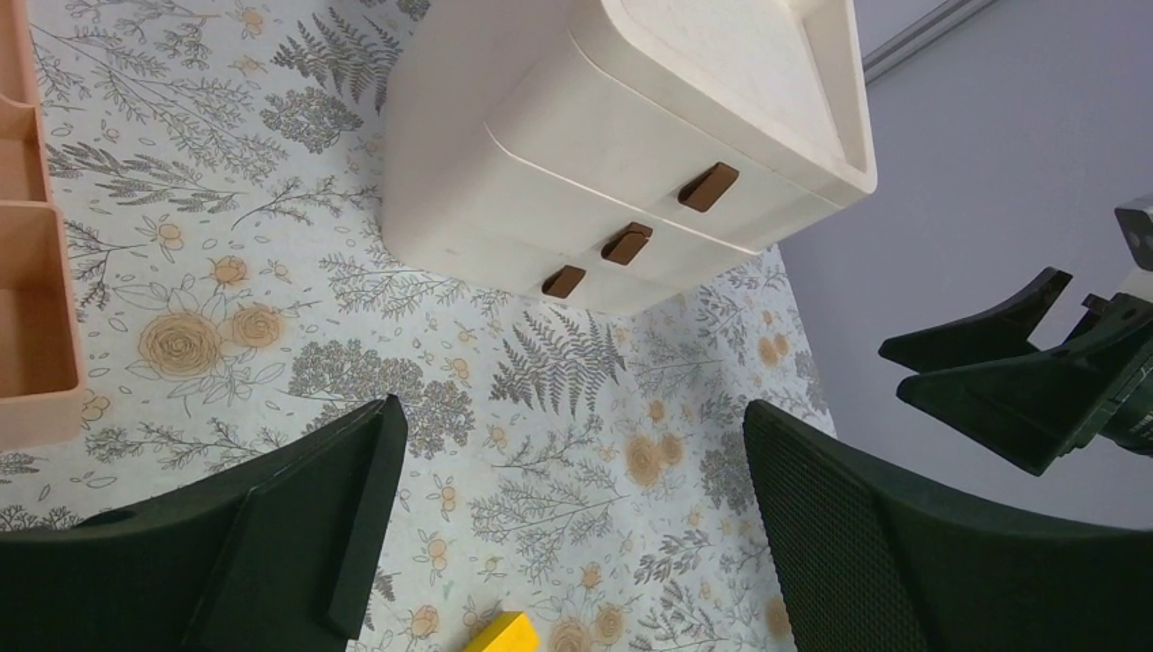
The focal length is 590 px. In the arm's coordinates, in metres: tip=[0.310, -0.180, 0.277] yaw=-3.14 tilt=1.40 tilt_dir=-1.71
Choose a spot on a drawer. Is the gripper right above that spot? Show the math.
Drawer: pixel (574, 122)
Where the gripper would land: (284, 528)
Error right in the image ≈ 0.052 m
Error up in the image ≈ 0.191 m
Image right, in the arm's axes = (cos(yaw), sin(yaw)) = (cos(-3.14), sin(-3.14)) = (-1.000, -0.002)
Image up, in the arm's axes = (-sin(yaw), cos(yaw)) = (0.002, -1.000)
Move = error right · image right + error up · image up = 0.052 · (-1.000, -0.002) + 0.191 · (0.002, -1.000) = (-0.052, -0.191) m
New position = tip + move = (0.310, -0.180) + (-0.052, -0.191) = (0.258, -0.371) m
Distance to move = √((-0.052)² + (-0.191)²) = 0.198 m
Lined up (within 0.02 m)? 0.198 ≥ 0.02, so no
